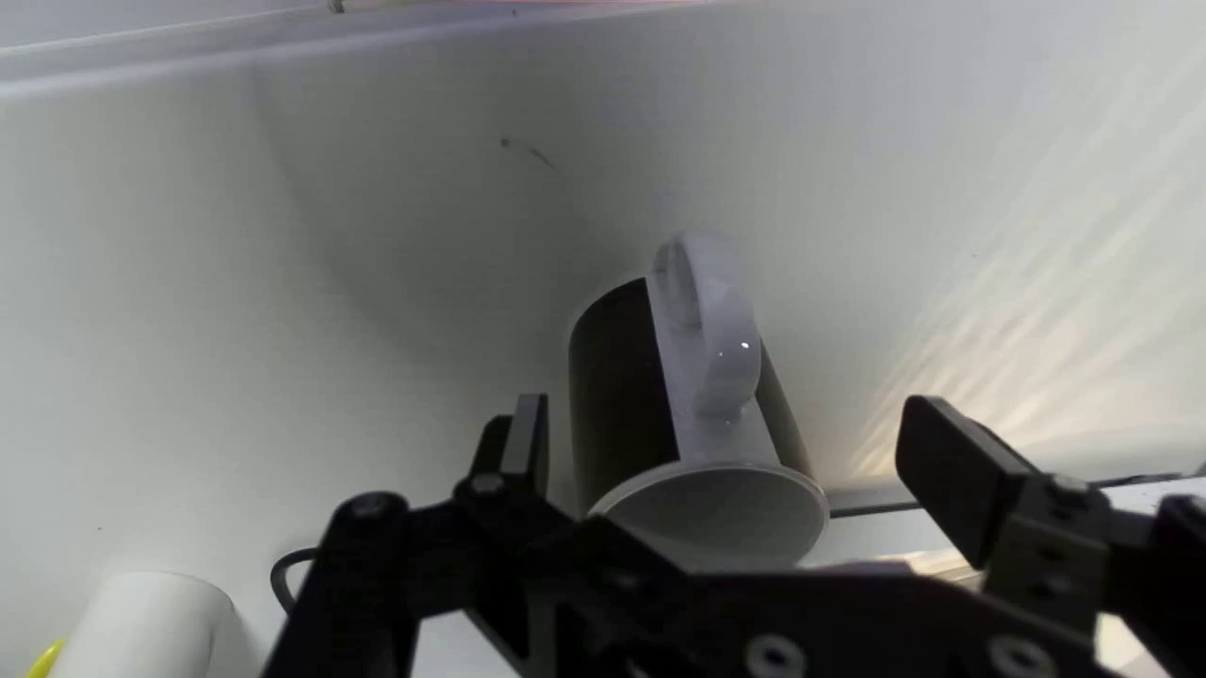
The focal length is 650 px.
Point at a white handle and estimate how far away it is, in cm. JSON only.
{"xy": [709, 304], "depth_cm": 19.5}
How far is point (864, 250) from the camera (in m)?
0.270
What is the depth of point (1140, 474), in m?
0.404
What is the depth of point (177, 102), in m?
0.210
